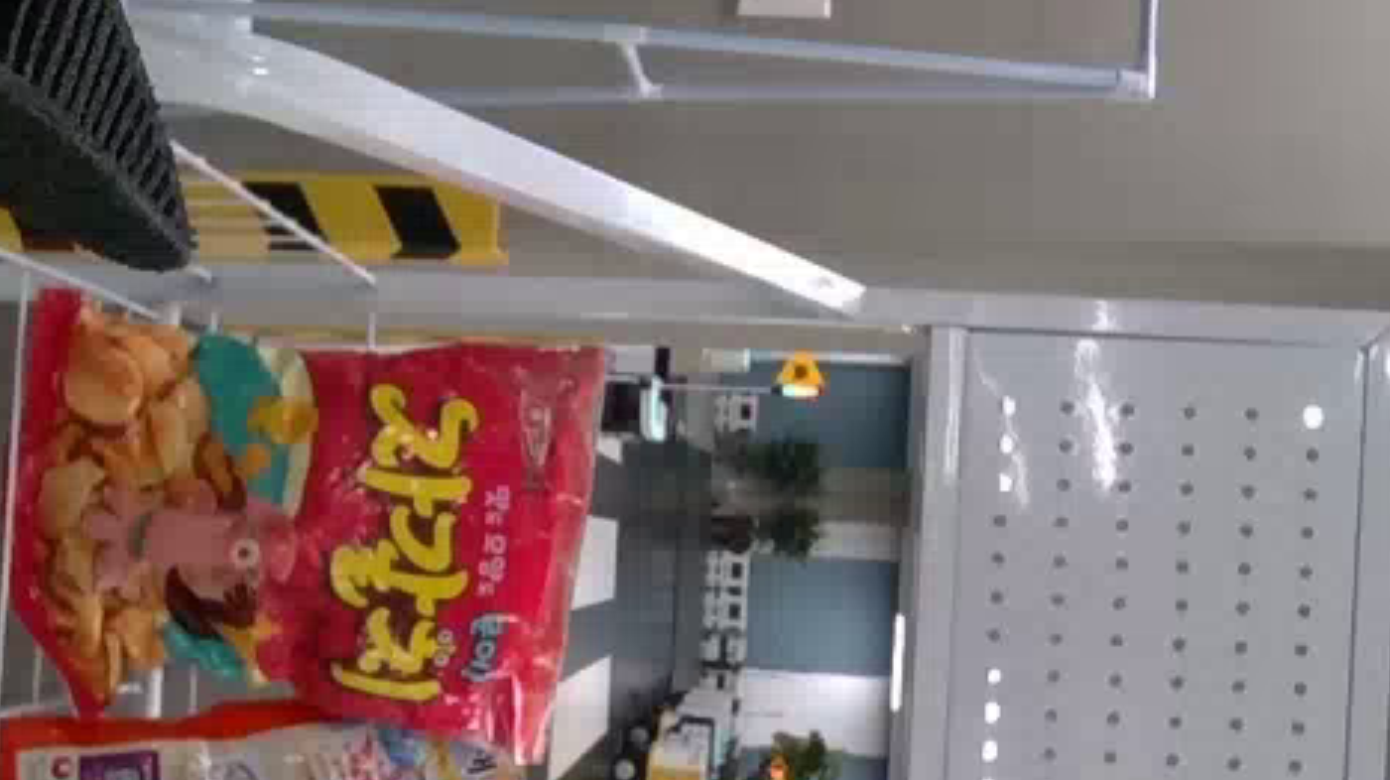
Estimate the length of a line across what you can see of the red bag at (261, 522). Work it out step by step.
Actual size: about 21.3 cm
Edges: (20, 497), (577, 556)
Size in pixels = sqrt((577 - 20)^2 + (556 - 497)^2) = 560 px
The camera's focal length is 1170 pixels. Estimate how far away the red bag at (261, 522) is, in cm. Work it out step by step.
Depth = focal length * actual size / size in pixels = 1170 * 21.3 / 560 = 44.5 cm
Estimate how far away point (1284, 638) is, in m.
0.479
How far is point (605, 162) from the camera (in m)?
1.530
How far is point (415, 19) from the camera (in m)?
1.241
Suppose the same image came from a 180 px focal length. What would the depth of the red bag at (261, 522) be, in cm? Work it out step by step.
Depth = focal length * actual size / size in pixels = 180 * 21.3 / 560 = 6.8 cm
